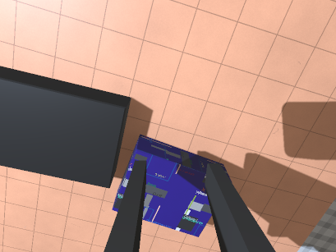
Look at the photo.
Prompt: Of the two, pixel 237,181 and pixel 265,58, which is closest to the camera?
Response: Looks like pixel 265,58.

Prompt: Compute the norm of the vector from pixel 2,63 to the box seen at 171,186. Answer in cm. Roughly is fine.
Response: It's about 15 cm.

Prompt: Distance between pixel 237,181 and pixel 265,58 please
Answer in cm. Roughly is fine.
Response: Around 10 cm.

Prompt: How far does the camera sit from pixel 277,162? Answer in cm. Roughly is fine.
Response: Around 19 cm.

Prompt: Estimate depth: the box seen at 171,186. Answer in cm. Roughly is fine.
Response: The depth is 16 cm.

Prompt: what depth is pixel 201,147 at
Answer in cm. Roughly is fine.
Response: The camera is 18 cm from pixel 201,147.

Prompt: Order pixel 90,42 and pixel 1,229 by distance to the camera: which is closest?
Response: Pixel 90,42 is nearer.

